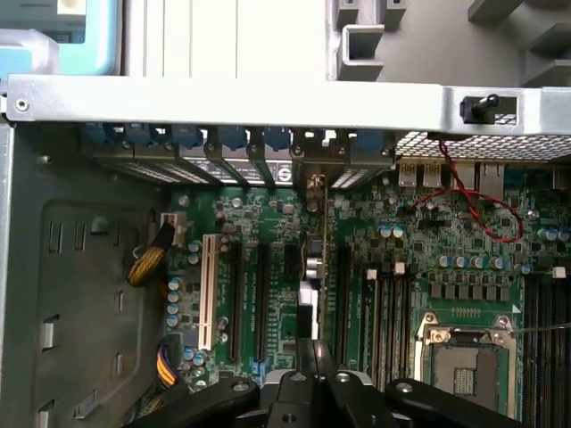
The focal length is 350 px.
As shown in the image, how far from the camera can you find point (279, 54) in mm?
296

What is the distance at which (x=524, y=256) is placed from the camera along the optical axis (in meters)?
0.27

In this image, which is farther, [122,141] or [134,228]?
[134,228]

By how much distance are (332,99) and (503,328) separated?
24.3 cm

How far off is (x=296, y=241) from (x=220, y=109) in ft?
0.54

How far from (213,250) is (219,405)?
0.17 meters

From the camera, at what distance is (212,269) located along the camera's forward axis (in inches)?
10.25

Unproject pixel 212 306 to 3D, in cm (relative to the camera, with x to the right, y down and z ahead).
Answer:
(-5.4, 6.6, 26.2)

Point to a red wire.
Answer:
(481, 209)

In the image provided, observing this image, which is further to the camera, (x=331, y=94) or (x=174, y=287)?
(x=174, y=287)

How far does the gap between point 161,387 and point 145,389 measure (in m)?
0.03

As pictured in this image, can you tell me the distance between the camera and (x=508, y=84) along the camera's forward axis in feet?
0.93

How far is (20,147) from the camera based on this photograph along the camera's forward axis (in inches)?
5.25

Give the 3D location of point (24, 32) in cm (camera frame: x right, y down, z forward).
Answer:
(-12.1, -8.7, 16.2)

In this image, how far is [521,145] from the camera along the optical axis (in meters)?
0.20

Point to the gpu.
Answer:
[315,267]

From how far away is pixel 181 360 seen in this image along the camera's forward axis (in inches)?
10.56

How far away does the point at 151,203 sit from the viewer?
0.846 ft
